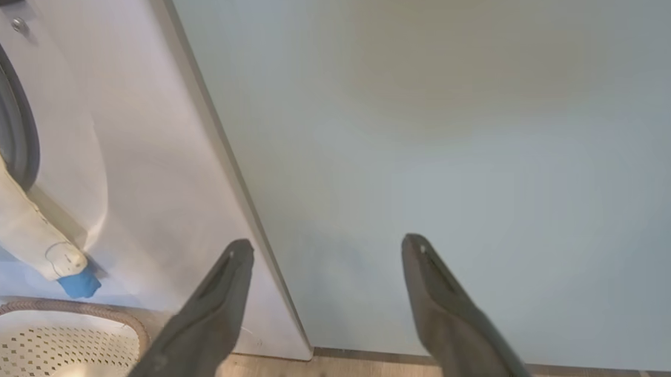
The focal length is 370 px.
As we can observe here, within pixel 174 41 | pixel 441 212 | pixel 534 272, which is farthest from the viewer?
pixel 534 272

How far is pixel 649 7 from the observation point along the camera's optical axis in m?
0.144

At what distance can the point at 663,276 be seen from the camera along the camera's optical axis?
25.8 centimetres

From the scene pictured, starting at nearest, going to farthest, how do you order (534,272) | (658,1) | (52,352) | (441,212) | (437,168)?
(658,1) → (437,168) → (441,212) → (534,272) → (52,352)

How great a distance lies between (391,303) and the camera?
0.329 meters

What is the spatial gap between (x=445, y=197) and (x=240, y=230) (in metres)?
0.158

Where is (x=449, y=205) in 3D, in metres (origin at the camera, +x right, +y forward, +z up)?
(0.074, 0.235, -0.012)

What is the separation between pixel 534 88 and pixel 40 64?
28.9 centimetres

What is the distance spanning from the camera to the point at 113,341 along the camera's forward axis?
0.458m

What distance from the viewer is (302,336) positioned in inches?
16.61

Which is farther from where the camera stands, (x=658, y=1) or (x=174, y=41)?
(x=174, y=41)

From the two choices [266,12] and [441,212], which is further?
[441,212]

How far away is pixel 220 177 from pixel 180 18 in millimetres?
105

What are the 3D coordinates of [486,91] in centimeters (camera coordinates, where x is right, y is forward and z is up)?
(7.4, 17.8, 4.7)

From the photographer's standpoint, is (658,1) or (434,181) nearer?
(658,1)

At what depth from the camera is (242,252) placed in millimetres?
94

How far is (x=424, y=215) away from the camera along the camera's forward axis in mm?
244

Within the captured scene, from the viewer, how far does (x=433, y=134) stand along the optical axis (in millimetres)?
198

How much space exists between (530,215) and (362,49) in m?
0.152

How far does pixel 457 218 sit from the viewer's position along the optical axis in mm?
241

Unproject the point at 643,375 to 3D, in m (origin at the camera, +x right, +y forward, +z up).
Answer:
(0.389, 0.432, -0.236)

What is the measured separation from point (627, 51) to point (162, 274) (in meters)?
0.386

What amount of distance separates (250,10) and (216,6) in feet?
0.054
